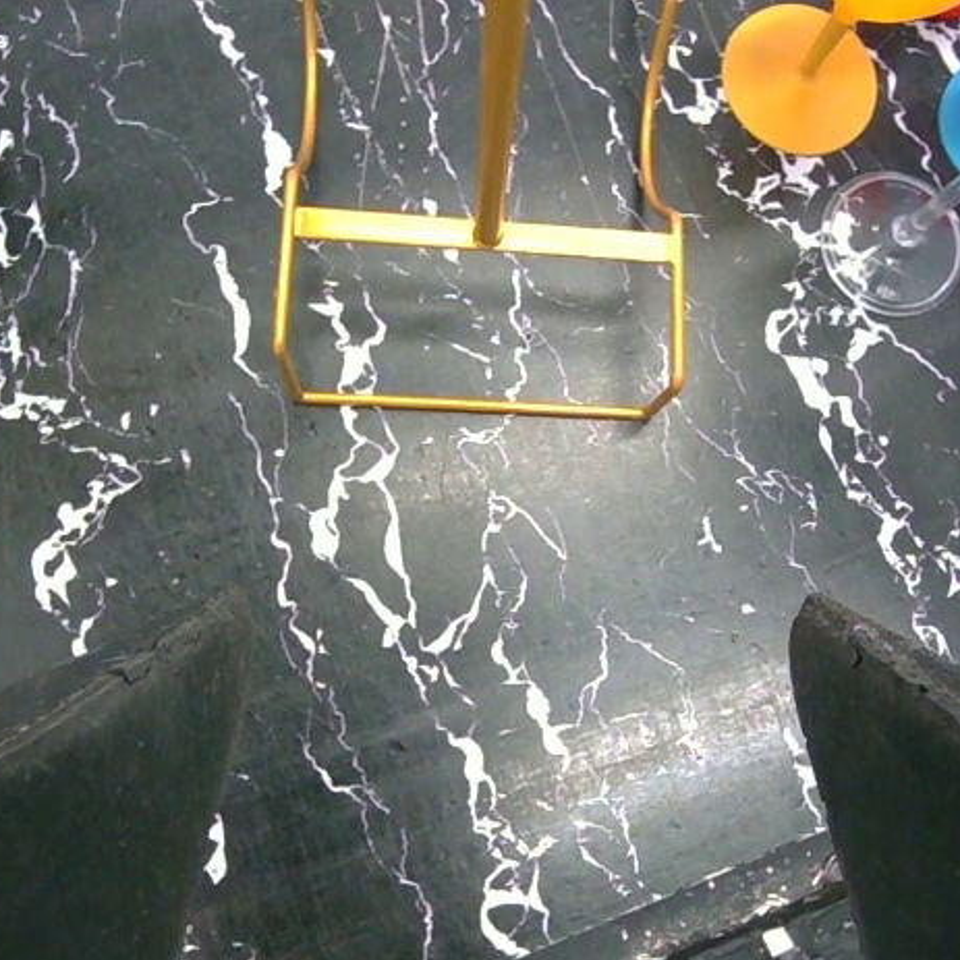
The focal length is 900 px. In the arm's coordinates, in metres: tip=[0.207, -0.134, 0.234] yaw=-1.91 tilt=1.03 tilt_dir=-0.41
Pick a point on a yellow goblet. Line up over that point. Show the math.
Yellow goblet: at (797, 65)
Where the gripper would land: (460, 628)
Offset right in the image ≈ 0.150 m
Offset up in the image ≈ 0.259 m
Image right, in the arm's axes = (cos(yaw), sin(yaw)) = (cos(-1.91), sin(-1.91)) = (-0.333, -0.943)
Image up, in the arm's axes = (-sin(yaw), cos(yaw)) = (0.943, -0.333)
Move = offset right * image right + offset up * image up = 0.150 * (-0.333, -0.943) + 0.259 * (0.943, -0.333) = (0.194, -0.228) m
Target = tip + move = (0.207, -0.134) + (0.194, -0.228) = (0.401, -0.362) m
Distance to move = sqrt(0.194^2 + (-0.228)^2) = 0.299 m
Lined up already (within 0.02 m)? 0.299 >= 0.02, so no
